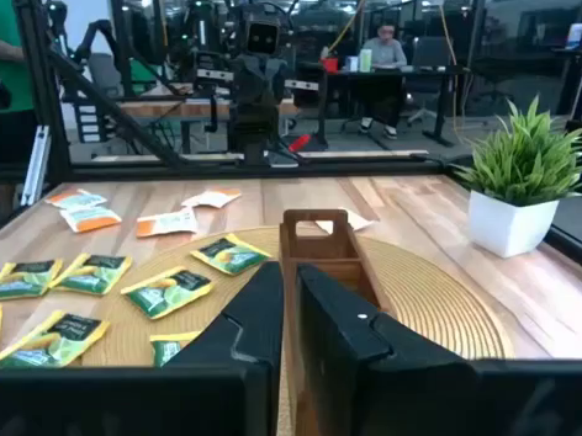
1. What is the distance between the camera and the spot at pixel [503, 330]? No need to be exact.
36cm
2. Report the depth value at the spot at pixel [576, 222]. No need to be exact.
271cm
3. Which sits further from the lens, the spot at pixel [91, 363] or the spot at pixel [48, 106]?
the spot at pixel [48, 106]
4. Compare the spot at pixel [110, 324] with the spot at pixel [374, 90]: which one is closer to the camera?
the spot at pixel [110, 324]
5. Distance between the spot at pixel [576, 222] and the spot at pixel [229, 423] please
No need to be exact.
324cm
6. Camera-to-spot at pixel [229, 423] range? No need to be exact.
4cm
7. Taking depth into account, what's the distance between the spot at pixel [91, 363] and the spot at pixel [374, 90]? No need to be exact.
451cm
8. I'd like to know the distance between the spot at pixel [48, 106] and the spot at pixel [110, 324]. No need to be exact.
50cm
